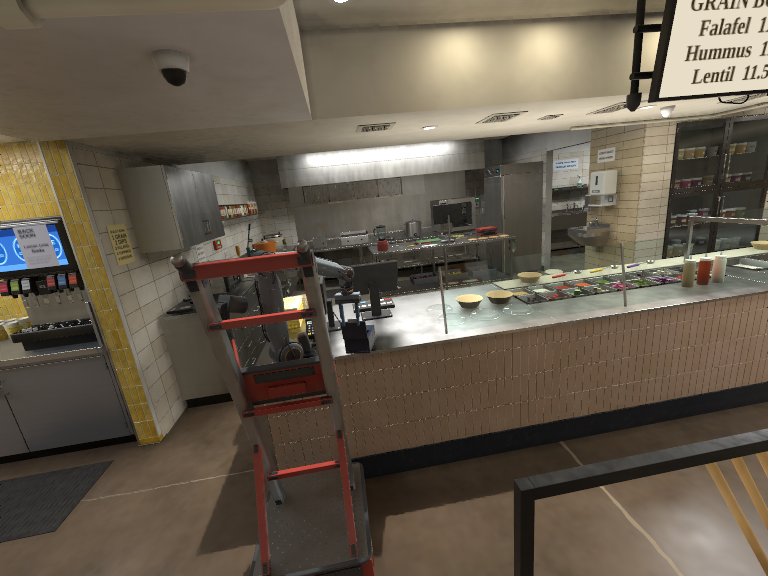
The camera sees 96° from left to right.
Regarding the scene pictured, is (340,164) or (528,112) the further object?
(340,164)

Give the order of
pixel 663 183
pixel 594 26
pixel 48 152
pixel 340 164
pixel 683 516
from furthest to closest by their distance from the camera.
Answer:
pixel 340 164, pixel 663 183, pixel 594 26, pixel 48 152, pixel 683 516

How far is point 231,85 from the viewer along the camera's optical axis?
152.6 centimetres

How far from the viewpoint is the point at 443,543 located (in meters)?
1.73

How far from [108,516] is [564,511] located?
104.36 inches

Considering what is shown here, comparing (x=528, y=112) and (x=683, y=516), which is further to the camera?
(x=528, y=112)

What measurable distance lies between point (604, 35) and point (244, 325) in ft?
10.06

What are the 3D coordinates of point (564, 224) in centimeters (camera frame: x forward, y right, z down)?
(747.9, 391.2, -137.6)

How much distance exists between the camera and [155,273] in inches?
117.16

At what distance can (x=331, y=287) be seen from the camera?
7.03m

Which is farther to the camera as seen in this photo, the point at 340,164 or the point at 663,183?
the point at 340,164

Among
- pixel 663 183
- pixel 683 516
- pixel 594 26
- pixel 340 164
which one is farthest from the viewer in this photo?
pixel 340 164

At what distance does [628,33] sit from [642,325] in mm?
2074

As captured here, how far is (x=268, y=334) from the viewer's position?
1499mm

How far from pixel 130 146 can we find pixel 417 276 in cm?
422.9

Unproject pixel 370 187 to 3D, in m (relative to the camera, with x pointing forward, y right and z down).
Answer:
(7.102, -0.278, -2.068)

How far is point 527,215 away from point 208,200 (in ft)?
17.20

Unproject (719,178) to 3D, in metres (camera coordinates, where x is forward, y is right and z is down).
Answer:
(4.362, 4.240, -1.384)

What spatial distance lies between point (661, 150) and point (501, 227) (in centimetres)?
251.2

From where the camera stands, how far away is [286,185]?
615.8 cm

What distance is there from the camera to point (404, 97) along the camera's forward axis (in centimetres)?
236.4

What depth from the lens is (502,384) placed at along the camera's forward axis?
84.43 inches

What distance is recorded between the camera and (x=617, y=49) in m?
2.48
